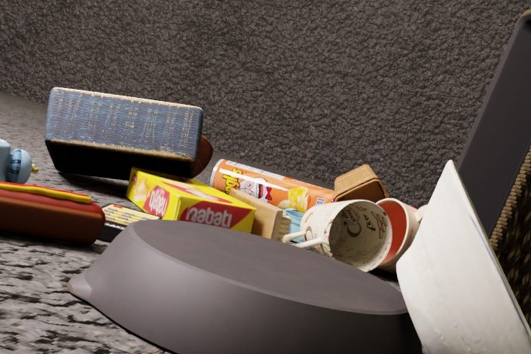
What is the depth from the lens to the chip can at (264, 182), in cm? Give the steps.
Edge pixels: (213, 168), (331, 202)
Physical size across the view: about 20.5 cm
Size in the image = sqrt((331 - 213)^2 + (202 - 168)^2) = 123 px
Focal length: about 690 px
Depth = focal length * physical size / size in the image = 690 * 20.5 / 123 = 115.0 cm
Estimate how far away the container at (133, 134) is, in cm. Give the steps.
Edge pixels: (45, 126), (200, 146)
Physical size across the view: about 20.2 cm
Size in the image = sqrt((200 - 45)^2 + (146 - 126)^2) = 156 px
Depth = focal length * physical size / size in the image = 690 * 20.2 / 156 = 89.3 cm
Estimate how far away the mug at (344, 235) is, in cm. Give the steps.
Edge pixels: (304, 213), (390, 245)
Physical size across the view: about 10.6 cm
Size in the image = sqrt((390 - 304)^2 + (245 - 213)^2) = 92 px
Depth = focal length * physical size / size in the image = 690 * 10.6 / 92 = 79.5 cm
